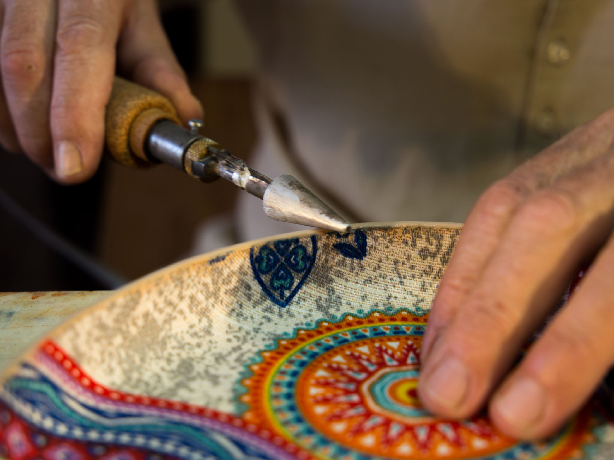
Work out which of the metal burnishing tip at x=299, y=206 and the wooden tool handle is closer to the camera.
the metal burnishing tip

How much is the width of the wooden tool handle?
0.04 m

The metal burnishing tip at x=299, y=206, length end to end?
0.04 m

